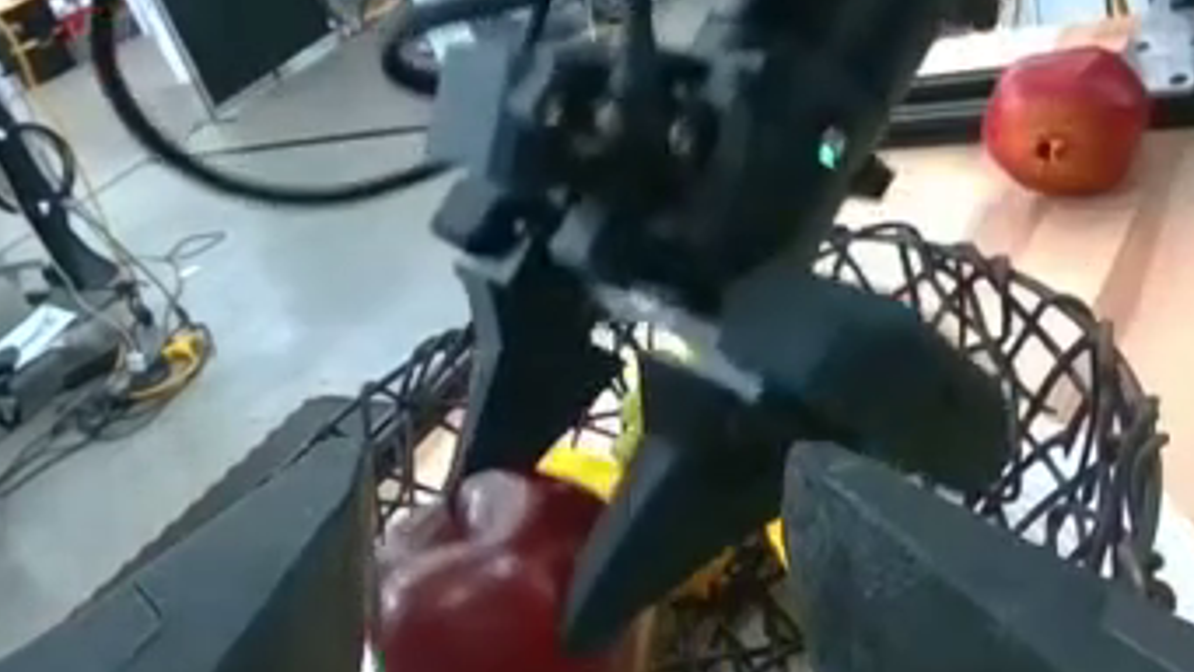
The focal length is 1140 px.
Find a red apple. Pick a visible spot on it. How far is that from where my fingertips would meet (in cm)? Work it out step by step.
Where the fingertips would meet: pixel (584, 488), depth: about 11.0 cm
Red apple: pixel (1073, 106), depth: about 57.3 cm
Ahead = object depth - fingertip depth = 57.3 - 11.0 = 46.3 cm
Right of the fingertips: about 29.2 cm
Down from the fingertips: about -11.2 cm
Total distance = sqrt(ahead^2 + right^2 + down^2) = sqrt(46.3^2 + 29.2^2 + (-11.2)^2) = 55.9 cm
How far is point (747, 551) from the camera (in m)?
0.432
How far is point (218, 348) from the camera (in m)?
3.245
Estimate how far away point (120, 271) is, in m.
3.564
